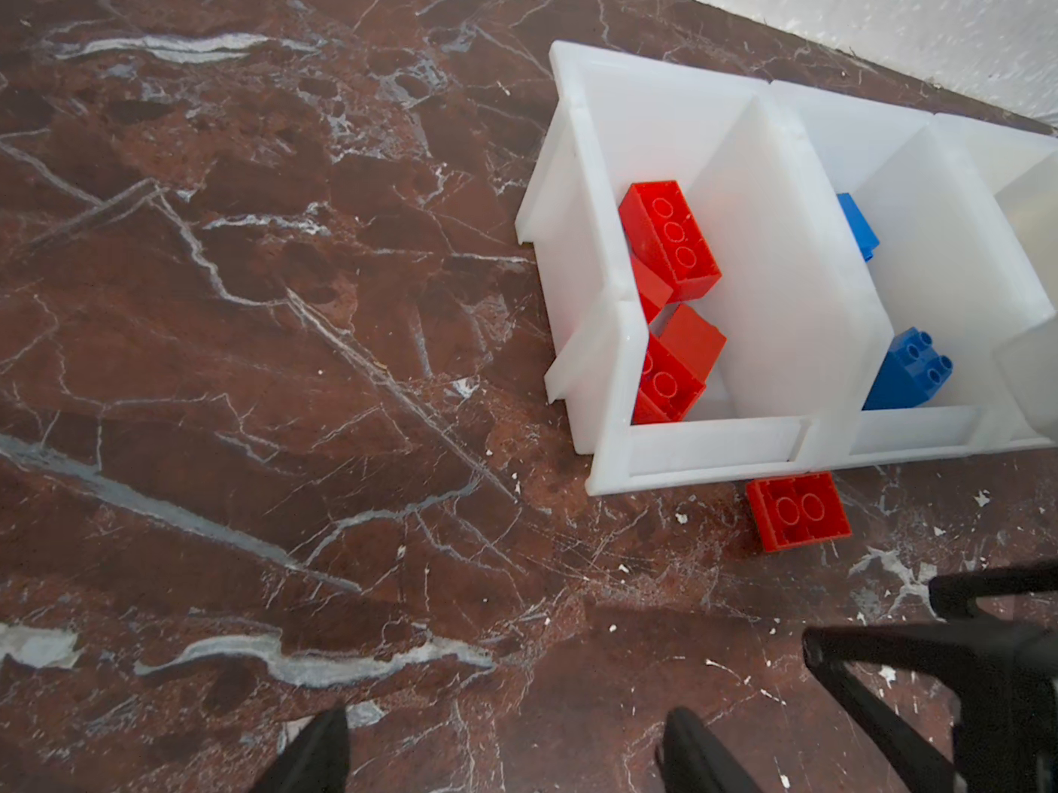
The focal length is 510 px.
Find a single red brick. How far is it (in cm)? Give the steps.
Position in the image: (799, 512)
Opposite edges: (791, 477), (805, 543)
Span in pixels = sqrt((805 - 791)**2 + (543 - 477)**2) = 67 px
True span ~ 3.1 cm
Distance = focal length * true span / span in pixels = 510 * 3.1 / 67 = 23.6 cm
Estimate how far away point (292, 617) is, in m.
0.194
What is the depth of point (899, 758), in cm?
15.8
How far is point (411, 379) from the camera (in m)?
0.240
